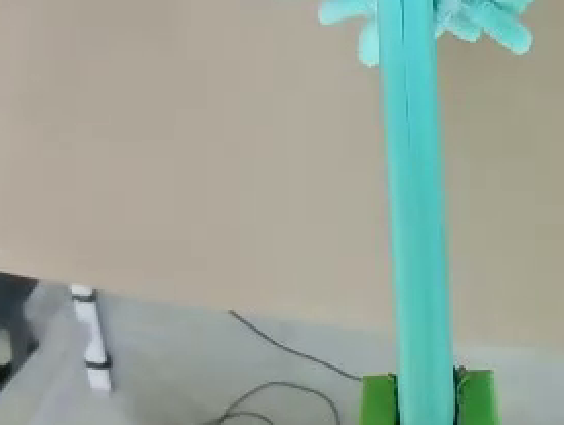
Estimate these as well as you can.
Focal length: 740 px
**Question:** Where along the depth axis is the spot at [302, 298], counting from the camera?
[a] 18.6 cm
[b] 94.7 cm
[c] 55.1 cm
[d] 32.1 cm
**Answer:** [c] 55.1 cm

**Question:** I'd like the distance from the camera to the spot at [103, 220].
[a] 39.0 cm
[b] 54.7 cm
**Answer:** [b] 54.7 cm

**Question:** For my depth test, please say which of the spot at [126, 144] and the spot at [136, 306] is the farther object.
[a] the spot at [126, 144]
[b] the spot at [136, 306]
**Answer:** [b] the spot at [136, 306]

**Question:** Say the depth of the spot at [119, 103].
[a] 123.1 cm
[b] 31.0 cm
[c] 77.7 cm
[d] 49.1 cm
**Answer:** [d] 49.1 cm

